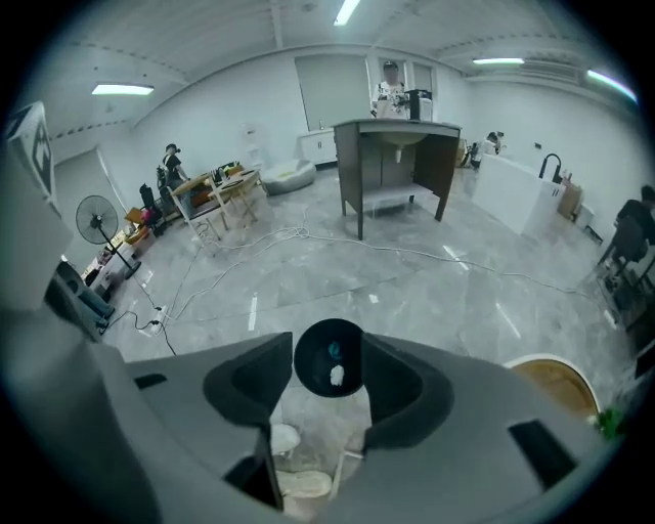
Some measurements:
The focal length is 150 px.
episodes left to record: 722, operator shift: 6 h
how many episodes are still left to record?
There are 722 episodes left to record.
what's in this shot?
A fisheye view from a gripper in a white room with a shiny marble-look floor, a tall table, a standing fan, loose cables and a few people in the background.
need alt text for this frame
Wide-angle gripper view of a dark round container between the jaws, in a bright room with people working around the edges.
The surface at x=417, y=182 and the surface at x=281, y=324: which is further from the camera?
the surface at x=417, y=182
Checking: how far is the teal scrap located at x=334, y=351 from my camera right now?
55.8cm
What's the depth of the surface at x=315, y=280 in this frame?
87.3cm
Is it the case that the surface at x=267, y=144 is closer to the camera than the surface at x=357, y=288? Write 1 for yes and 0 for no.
0
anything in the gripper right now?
A dark round container, between the jaws
